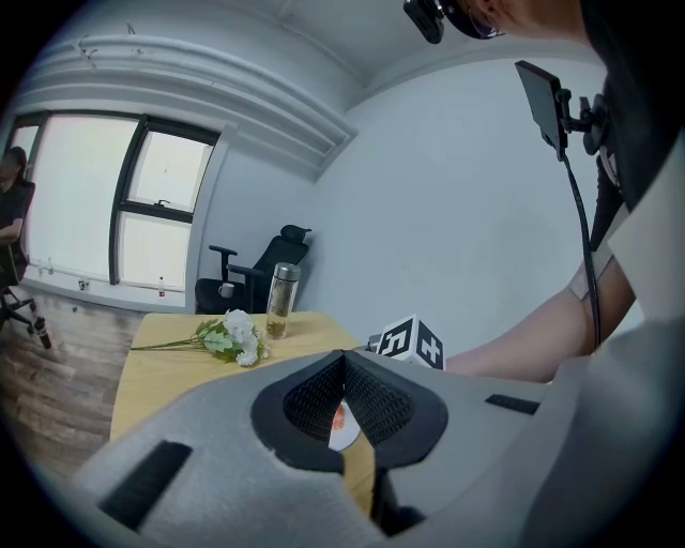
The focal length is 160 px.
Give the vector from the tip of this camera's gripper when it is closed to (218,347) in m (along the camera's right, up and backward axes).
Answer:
(-0.257, -0.097, -0.150)

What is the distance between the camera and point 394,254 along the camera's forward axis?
841 mm

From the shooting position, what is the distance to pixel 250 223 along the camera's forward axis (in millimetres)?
1393

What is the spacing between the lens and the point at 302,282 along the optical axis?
5.080 feet

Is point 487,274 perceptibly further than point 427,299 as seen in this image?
No

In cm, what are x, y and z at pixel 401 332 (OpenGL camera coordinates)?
(7.0, -7.2, -18.1)

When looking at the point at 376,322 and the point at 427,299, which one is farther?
the point at 376,322

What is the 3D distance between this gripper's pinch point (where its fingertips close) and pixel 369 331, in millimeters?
853

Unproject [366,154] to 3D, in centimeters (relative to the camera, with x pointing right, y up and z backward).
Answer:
(18.0, 91.1, -108.4)

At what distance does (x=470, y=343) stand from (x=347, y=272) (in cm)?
80.4

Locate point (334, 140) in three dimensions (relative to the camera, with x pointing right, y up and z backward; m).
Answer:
(-0.089, 1.330, -1.368)

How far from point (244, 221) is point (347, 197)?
38.62 inches

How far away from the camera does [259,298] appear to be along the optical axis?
51.88 inches

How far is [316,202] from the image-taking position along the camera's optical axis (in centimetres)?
154.1

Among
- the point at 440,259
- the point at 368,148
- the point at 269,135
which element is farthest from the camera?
the point at 269,135

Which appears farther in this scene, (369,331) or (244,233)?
(244,233)

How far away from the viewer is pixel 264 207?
142.6 centimetres

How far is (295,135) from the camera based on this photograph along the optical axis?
131.8cm

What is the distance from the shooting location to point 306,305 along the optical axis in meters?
1.444

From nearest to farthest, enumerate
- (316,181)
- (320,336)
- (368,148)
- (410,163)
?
1. (320,336)
2. (410,163)
3. (368,148)
4. (316,181)

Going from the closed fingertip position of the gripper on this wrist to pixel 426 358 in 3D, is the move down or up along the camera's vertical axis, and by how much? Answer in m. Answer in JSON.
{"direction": "down", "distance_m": 0.035}

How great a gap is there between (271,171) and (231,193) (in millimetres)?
427

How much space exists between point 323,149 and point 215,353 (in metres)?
1.992

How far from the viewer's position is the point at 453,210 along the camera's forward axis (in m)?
0.624

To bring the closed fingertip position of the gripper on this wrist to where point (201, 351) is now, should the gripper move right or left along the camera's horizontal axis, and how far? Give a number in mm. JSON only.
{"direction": "left", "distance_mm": 318}

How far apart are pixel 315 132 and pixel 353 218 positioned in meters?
1.065

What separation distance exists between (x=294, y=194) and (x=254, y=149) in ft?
1.956
